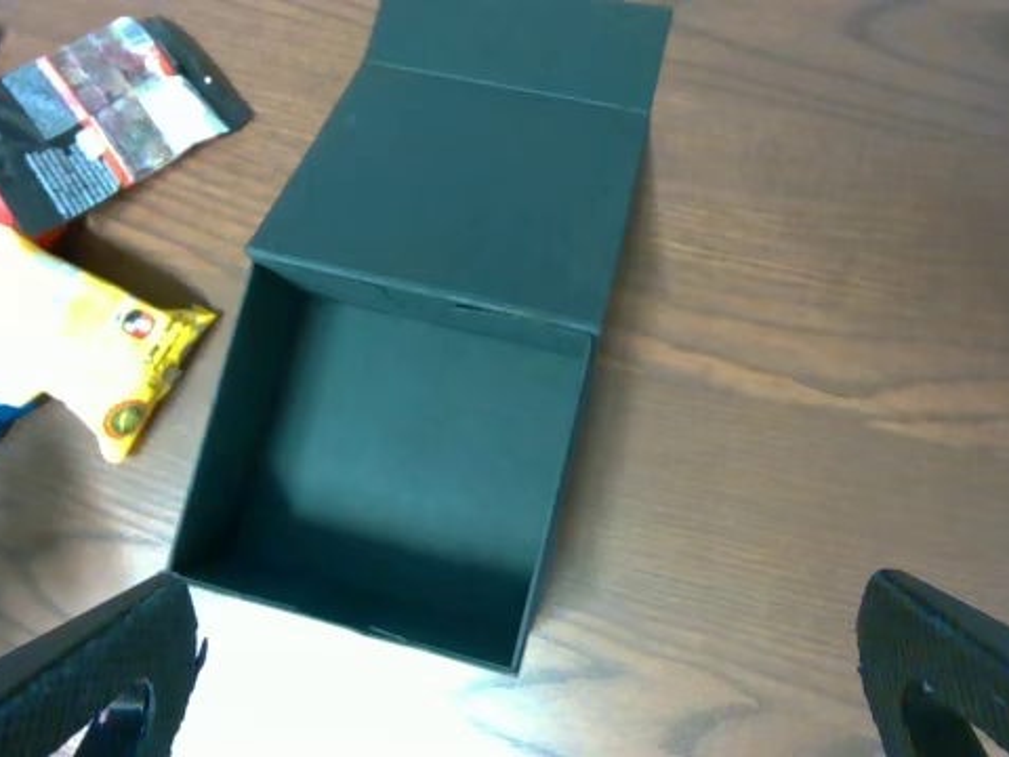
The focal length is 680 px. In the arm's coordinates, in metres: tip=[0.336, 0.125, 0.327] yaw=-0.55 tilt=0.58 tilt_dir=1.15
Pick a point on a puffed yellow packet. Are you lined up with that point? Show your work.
Puffed yellow packet: pixel (64, 337)
Where the gripper would land: (561, 514)
Gap right in the image: about -0.303 m
Gap up in the image: about 0.100 m
Image right, in the arm's axes = (cos(yaw), sin(yaw)) = (cos(-0.55), sin(-0.55)) = (0.853, -0.523)
Image up, in the arm's axes = (-sin(yaw), cos(yaw)) = (0.523, 0.853)
Move = gap right * image right + gap up * image up = -0.303 * (0.853, -0.523) + 0.100 * (0.523, 0.853) = (-0.206, 0.244) m
New position = tip + move = (0.336, 0.125) + (-0.206, 0.244) = (0.130, 0.369) m
Length of the move = sqrt((-0.206)^2 + 0.244^2) = 0.319 m
Lined up (within 0.02 m)? 0.319 >= 0.02, so no
